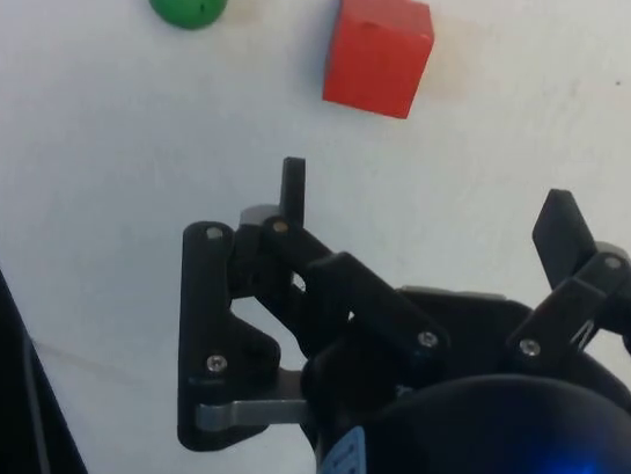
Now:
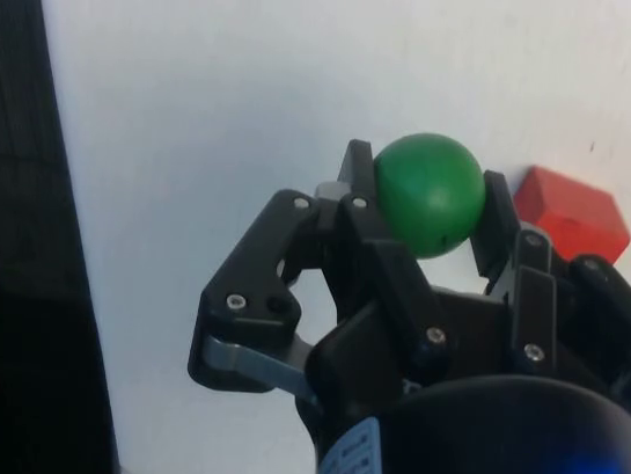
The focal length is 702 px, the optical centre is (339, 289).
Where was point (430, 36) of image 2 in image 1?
out of view
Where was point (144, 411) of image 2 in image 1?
[45, 298]
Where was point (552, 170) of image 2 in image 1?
out of view
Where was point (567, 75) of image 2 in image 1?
out of view
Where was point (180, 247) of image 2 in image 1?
[30, 117]
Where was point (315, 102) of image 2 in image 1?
out of view
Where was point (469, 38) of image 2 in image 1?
out of view
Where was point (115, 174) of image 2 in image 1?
out of view
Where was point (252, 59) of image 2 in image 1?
out of view
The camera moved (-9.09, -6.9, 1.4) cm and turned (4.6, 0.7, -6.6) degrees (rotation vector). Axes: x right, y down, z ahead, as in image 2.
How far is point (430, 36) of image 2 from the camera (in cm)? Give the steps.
In image 1: out of view, so can't triangulate
Depth ≈ 35.9 cm
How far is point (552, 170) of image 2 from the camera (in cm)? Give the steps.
In image 1: out of view, so can't triangulate
Depth ≈ 39.6 cm
